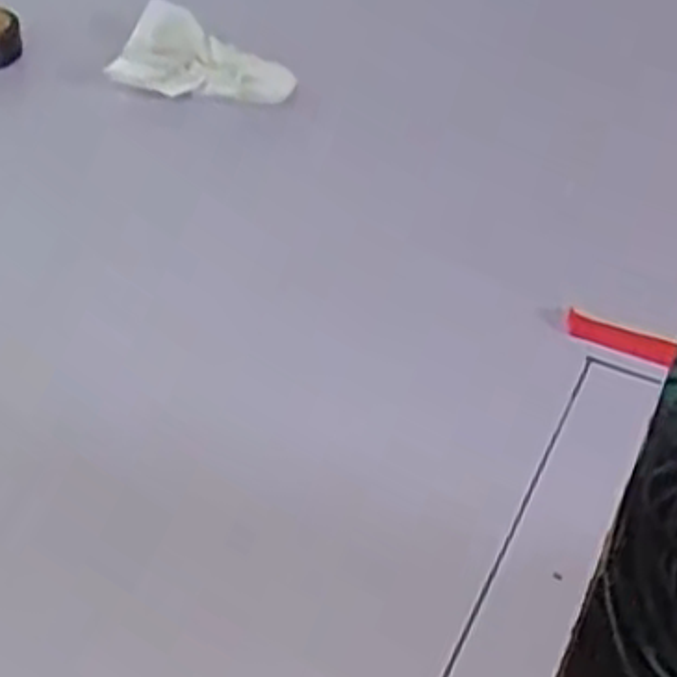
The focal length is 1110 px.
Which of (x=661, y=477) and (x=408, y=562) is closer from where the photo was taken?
(x=408, y=562)

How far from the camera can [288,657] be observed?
58.6cm

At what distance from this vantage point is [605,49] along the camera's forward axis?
1301 millimetres

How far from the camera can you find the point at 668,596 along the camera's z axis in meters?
1.068

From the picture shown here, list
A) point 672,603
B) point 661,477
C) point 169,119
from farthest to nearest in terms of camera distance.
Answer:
point 661,477 → point 672,603 → point 169,119

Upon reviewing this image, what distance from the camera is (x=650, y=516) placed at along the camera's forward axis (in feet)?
3.731

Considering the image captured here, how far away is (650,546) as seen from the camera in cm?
110.4

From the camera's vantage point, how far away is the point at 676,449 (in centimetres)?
121.7

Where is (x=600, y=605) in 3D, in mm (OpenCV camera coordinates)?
(237, 243, 1033)

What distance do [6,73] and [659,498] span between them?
0.815 metres

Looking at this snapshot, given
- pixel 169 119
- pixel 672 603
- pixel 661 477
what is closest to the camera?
pixel 169 119

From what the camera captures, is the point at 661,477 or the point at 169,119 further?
the point at 661,477

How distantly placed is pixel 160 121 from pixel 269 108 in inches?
2.29

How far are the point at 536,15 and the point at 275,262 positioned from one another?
68.4cm

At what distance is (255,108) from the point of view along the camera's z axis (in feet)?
1.907

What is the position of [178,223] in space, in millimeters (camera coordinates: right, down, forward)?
(-87, -63, 601)

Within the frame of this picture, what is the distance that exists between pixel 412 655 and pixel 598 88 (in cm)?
91.8

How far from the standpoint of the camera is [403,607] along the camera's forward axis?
1.938 ft

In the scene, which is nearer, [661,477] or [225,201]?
[225,201]

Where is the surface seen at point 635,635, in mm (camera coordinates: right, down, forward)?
(267, 267, 1026)

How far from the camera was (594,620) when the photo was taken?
1025 millimetres

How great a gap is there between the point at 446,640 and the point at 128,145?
12.08 inches

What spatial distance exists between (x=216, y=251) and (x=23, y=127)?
0.122 metres
